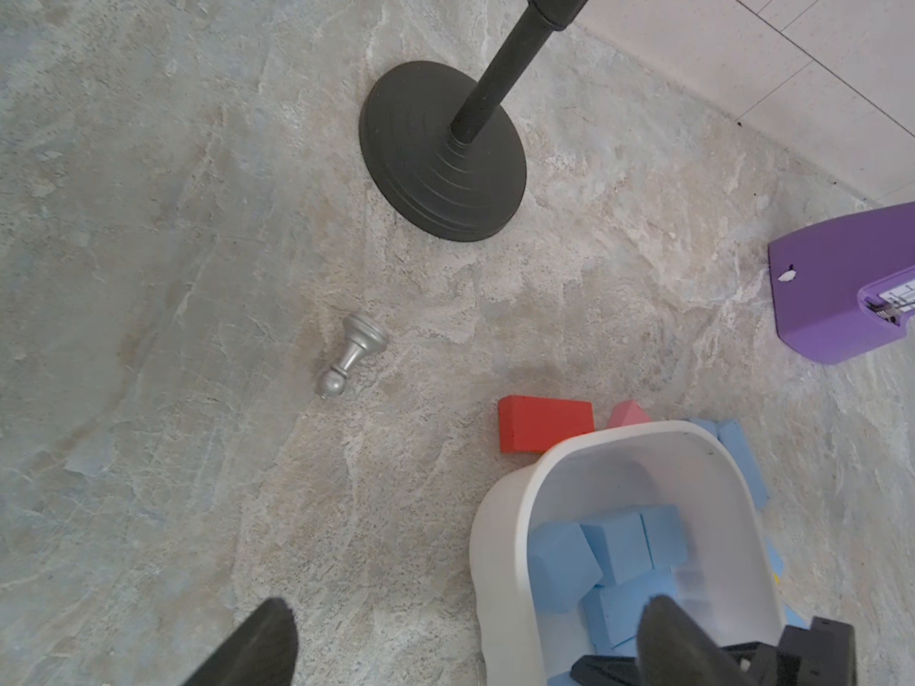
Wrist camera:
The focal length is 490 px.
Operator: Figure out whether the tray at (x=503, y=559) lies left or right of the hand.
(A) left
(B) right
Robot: (B) right
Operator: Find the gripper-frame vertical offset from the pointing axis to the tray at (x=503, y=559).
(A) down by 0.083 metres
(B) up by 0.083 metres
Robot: (A) down by 0.083 metres
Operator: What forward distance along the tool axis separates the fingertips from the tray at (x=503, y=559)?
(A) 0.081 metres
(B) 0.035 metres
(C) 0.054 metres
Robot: (A) 0.081 metres
